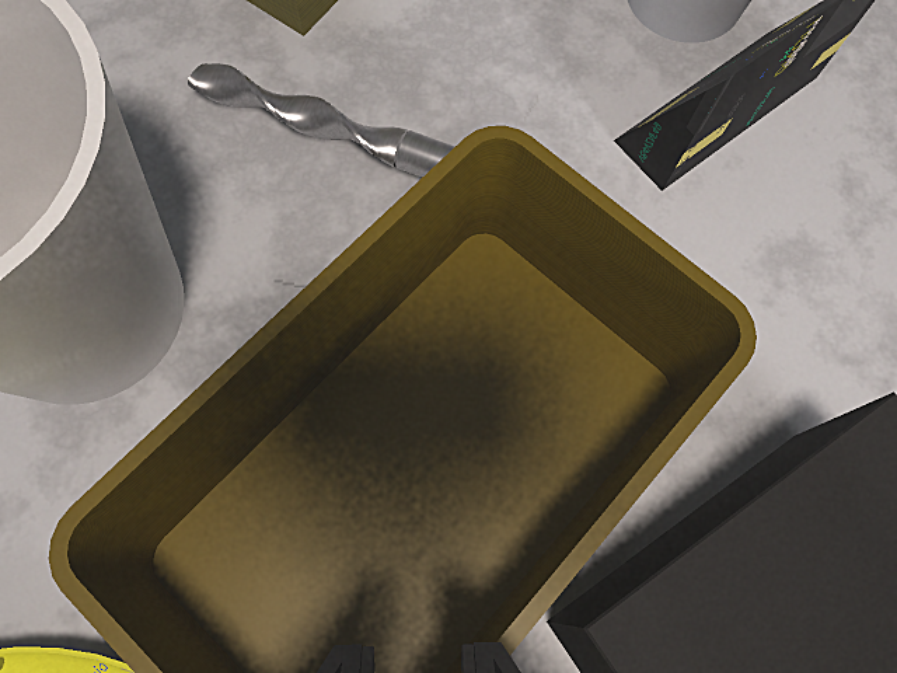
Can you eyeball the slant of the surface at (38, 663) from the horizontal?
39°
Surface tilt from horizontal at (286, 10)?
90°
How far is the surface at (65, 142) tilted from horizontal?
82°
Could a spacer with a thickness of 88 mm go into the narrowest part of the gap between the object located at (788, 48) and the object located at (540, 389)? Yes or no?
no
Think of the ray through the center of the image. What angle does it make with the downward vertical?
19°
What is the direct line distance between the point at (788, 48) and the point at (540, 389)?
102 mm
